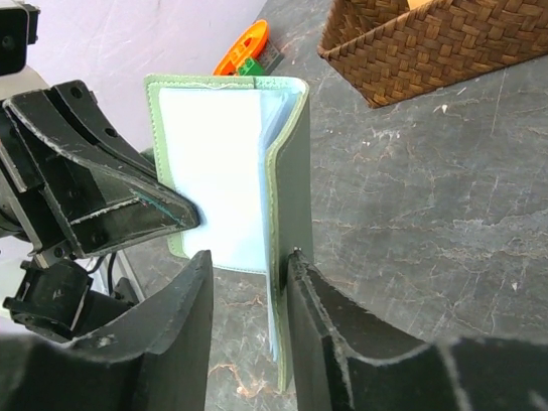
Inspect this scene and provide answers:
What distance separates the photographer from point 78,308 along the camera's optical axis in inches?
20.20

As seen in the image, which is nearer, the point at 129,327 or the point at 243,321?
the point at 129,327

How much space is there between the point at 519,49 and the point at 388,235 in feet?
0.51

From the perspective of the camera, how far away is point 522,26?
11.35 inches

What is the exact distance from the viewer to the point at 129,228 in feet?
0.80

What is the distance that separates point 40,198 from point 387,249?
23.6 centimetres

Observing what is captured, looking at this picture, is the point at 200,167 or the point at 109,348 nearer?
the point at 109,348

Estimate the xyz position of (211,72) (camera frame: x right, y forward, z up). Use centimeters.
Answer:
(-12.3, 84.1, 25.9)

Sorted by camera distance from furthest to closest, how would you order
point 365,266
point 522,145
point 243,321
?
point 243,321 → point 365,266 → point 522,145

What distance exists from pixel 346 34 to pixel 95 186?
27.7cm

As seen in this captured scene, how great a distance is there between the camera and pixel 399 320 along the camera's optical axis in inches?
11.50

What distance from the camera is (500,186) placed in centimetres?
28.5

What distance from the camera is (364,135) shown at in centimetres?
40.8

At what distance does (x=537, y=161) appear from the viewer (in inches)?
10.81

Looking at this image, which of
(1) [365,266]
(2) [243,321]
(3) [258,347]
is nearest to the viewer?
(1) [365,266]

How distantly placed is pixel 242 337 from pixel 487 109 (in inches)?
10.93

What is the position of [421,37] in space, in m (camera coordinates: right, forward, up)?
(0.108, 0.323, 0.123)

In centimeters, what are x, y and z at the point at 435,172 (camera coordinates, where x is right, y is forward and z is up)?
(11.9, 32.8, 2.4)

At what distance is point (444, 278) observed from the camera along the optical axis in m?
0.28

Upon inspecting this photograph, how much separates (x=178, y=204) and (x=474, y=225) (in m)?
0.19

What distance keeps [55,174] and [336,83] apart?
0.33 metres

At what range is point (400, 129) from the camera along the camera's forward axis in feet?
1.24

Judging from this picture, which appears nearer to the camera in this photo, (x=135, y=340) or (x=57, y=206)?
(x=135, y=340)
